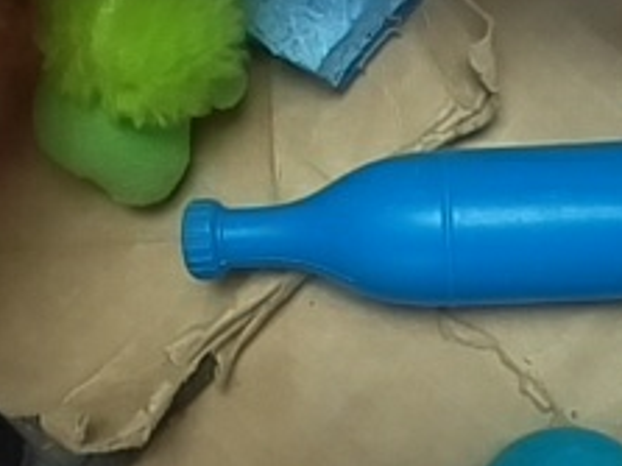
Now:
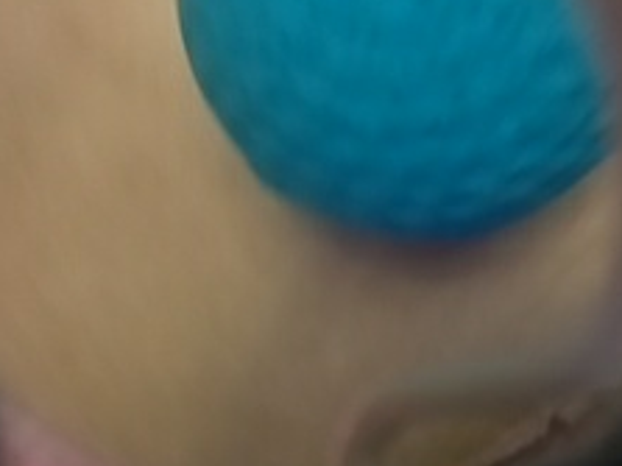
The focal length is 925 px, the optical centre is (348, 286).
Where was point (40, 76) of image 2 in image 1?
out of view
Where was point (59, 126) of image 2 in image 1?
out of view
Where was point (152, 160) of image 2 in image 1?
out of view
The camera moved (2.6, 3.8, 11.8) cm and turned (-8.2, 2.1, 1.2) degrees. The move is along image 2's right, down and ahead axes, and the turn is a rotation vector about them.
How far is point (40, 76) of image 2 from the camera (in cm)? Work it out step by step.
Same point in image 1: out of view, so can't triangulate
Estimated depth ≈ 10.7 cm
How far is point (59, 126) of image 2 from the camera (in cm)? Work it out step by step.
Same point in image 1: out of view, so can't triangulate
Estimated depth ≈ 10.7 cm
